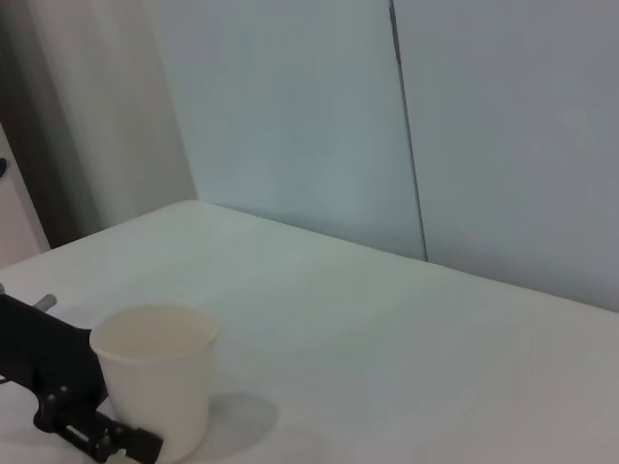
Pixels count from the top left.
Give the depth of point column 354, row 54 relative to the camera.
62.1 cm.

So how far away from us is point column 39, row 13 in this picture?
150.0 cm.

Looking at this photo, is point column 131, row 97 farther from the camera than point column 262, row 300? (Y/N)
Y.

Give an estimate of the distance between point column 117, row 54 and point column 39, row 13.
32.3 cm.

